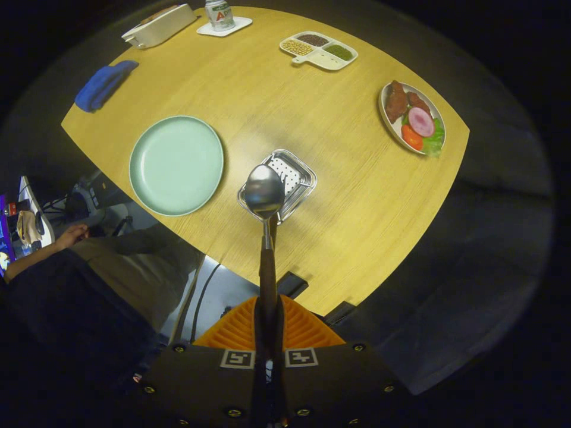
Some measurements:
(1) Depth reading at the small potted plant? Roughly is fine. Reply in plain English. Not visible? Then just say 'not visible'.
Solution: not visible
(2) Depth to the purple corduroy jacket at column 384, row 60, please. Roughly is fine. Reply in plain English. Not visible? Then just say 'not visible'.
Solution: not visible
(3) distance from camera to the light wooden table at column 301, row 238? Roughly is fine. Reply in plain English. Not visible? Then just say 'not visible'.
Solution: Around 373 millimeters.
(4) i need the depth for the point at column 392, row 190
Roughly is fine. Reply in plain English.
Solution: It's roughly 353 millimeters from the lens.
